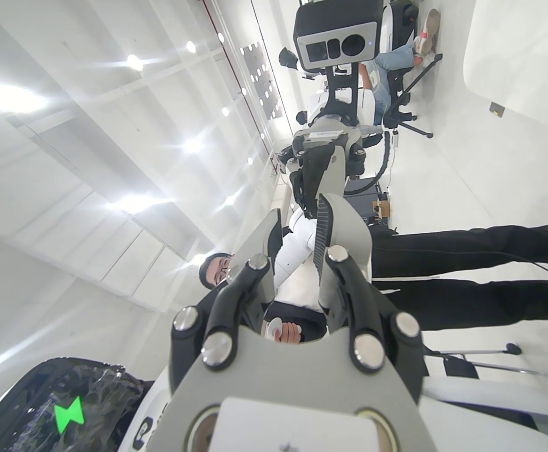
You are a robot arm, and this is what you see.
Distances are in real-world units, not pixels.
Query: Determine the distance from the spot at pixel column 86, row 4 to the spot at pixel column 501, row 43.
Result: ~5.14 meters.
Query: Can you measure the spot at pixel column 199, row 104 to the spot at pixel column 80, row 121?
Result: ~2.13 meters.
Query: how much further back is the spot at pixel column 199, row 104 compared to the spot at pixel column 86, row 4
Result: ~1.44 meters.
Query: Is it more than 0.04 meters from the camera to the spot at pixel column 373, row 372?
Result: Yes.
Query: Find the distance between the spot at pixel column 465, row 198 and the spot at pixel column 214, row 30.
Result: ~6.55 meters.
Query: Assess if the spot at pixel column 501, row 43 is at a larger distance from the camera than the spot at pixel column 465, row 198.
Result: No.
Query: Looking at this photo, what's the depth of the spot at pixel column 80, row 121?
Result: ~3.01 meters.
Query: distance camera the spot at pixel column 214, row 30
Result: ~4.79 meters.
